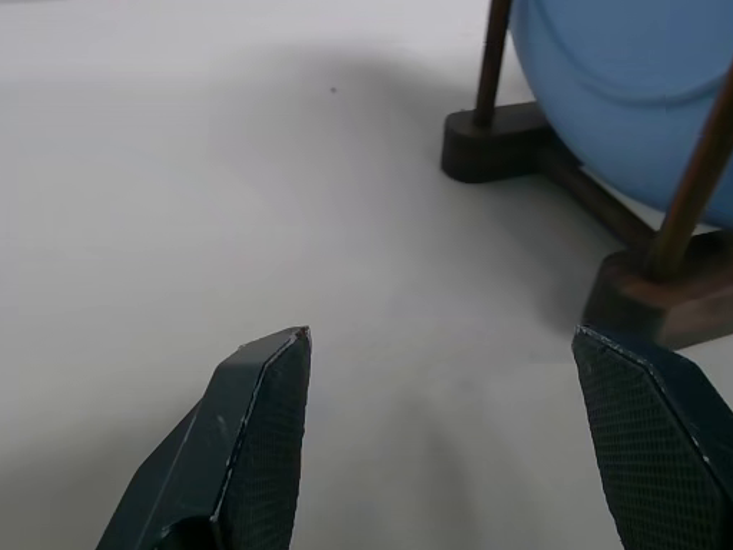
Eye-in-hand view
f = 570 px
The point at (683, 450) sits 6 cm from the camera.
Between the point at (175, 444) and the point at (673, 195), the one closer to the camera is the point at (175, 444).
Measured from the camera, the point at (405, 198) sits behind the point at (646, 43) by 7 cm.
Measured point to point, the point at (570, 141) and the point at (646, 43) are 4 cm apart.
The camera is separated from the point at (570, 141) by 17 cm.
